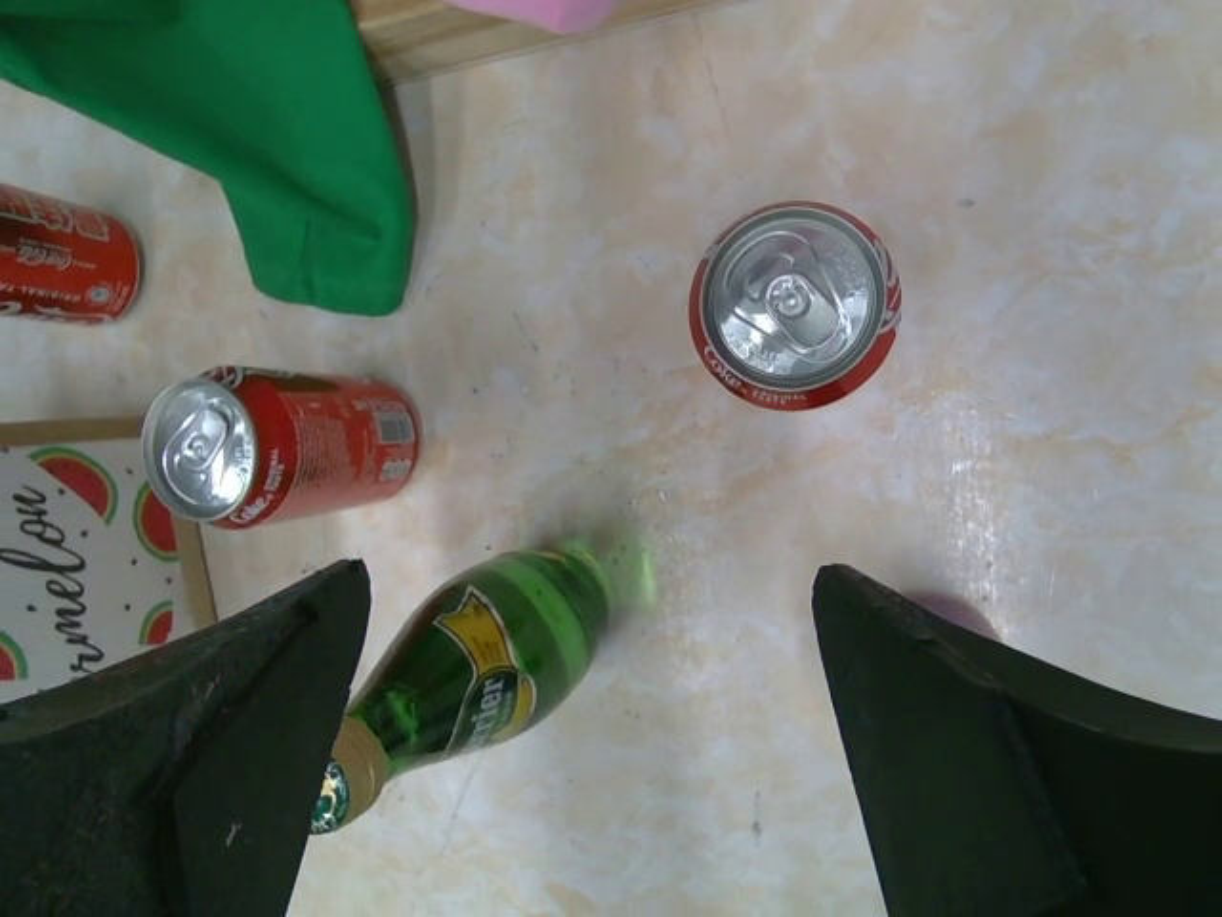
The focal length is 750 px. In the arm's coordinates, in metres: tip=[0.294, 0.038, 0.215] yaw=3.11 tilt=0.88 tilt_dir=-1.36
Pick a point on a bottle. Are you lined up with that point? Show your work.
Bottle: pixel (480, 660)
Spot straight below the gripper: (719, 498)
Gap right in the picture ≈ -0.065 m
Gap up in the picture ≈ -0.047 m
Picture right, in the arm's axes = (cos(yaw), sin(yaw)) = (cos(3.11), sin(3.11)) = (-1.000, 0.032)
Picture up, in the arm's axes = (-sin(yaw), cos(yaw)) = (-0.032, -1.000)
Move = gap right * picture right + gap up * picture up = -0.065 * (-1.000, 0.032) + (-0.047) * (-0.032, -1.000) = (0.067, 0.045) m
New position = tip + move = (0.294, 0.038) + (0.067, 0.045) = (0.361, 0.083) m
Distance to move = sqrt(0.067^2 + 0.045^2) = 0.081 m
Lined up (within 0.02 m)? 0.081 >= 0.02, so no
